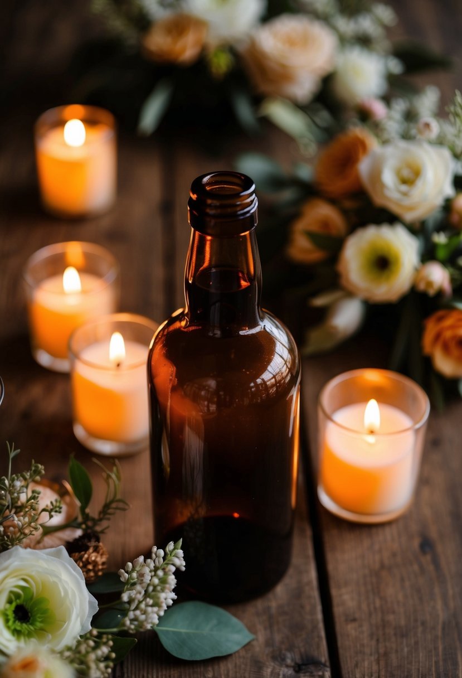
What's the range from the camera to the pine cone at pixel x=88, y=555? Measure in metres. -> 0.573m
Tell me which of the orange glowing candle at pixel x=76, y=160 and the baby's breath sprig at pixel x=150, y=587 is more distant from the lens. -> The orange glowing candle
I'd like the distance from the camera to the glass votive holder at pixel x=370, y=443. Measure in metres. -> 0.630m
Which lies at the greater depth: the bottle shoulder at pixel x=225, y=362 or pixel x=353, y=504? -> Pixel x=353, y=504
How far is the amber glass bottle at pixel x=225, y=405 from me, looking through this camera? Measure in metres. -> 0.550m
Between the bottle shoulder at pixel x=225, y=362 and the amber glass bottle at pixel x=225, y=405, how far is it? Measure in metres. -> 0.020m
